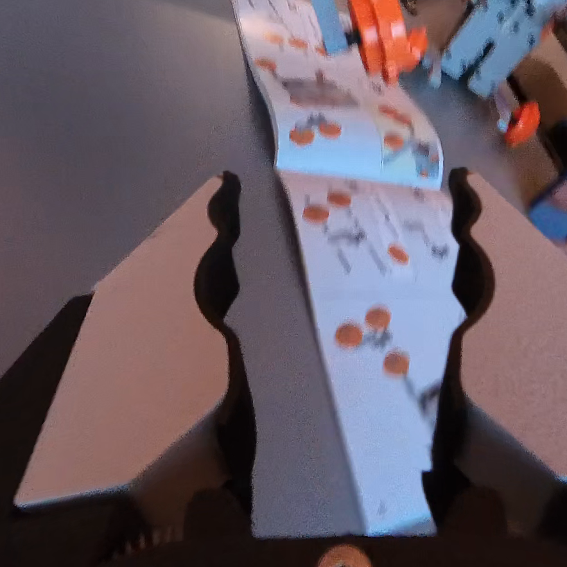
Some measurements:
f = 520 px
Prompt: From this vantage point, how far off is the loose orange wheel at (523, 119) (cm)? Digits only.
Response: 38.7

Prompt: how far is the loose orange wheel at (523, 119) from the partly built grey model at (503, 16) in real life
Give it in cm. Digits only.
Response: 8.5

Prompt: Which is closer to where the photo was taken from, the partly built grey model at (503, 16) or the open instruction booklet at (370, 243)?
Response: open instruction booklet

Prompt: For this image, determine the depth of pixel (562, 499). Give it in cm. Digits only.
Response: 6.2

Prompt: From this vantage point, how far off is pixel (398, 283) (cm)? Digits only.
Response: 27.8

Prompt: how far pixel (487, 140) from the open instruction booklet at (370, 243)
Give it in cm. Digits only.
Response: 19.7

